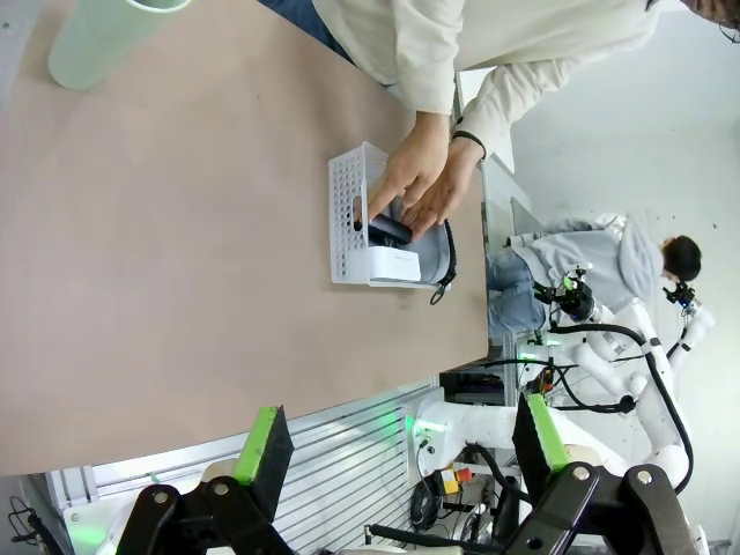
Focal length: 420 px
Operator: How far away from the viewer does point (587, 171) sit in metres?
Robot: About 3.255 meters.
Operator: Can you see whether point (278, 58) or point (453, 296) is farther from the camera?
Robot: Point (453, 296).
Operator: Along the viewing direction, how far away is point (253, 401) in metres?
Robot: About 0.486 meters.
